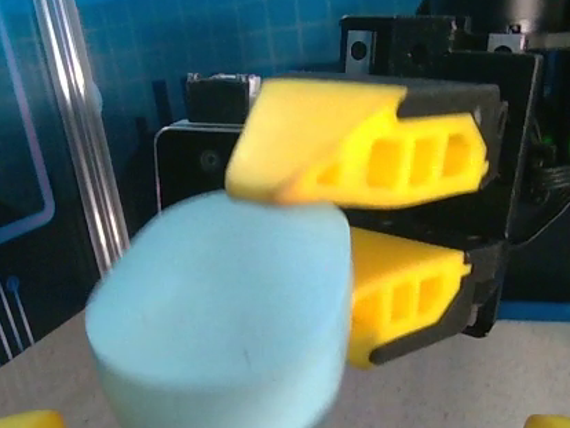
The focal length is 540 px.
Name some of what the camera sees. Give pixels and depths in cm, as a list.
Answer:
- case [222,332]: 7.2 cm

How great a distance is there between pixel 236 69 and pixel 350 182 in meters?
0.60

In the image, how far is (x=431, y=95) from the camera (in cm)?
11.5

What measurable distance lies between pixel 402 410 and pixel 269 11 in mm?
464

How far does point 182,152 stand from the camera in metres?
0.20

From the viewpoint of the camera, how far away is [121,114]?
2.447 feet

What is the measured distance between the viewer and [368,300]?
4.85 inches

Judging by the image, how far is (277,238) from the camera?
0.09 m

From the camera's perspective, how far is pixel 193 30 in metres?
0.68

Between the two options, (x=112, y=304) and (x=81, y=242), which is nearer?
(x=112, y=304)

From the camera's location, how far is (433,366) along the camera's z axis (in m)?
0.52

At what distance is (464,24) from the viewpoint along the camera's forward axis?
0.529 feet

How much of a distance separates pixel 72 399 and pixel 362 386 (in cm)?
29.9

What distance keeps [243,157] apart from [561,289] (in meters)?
0.61

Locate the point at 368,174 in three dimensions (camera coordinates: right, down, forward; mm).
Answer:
(18, -8, 115)

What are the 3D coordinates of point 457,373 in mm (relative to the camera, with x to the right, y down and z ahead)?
(165, 152, 500)

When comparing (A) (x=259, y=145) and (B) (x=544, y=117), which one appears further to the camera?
(B) (x=544, y=117)

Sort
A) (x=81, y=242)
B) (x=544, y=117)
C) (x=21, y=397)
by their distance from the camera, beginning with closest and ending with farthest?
(x=544, y=117)
(x=21, y=397)
(x=81, y=242)
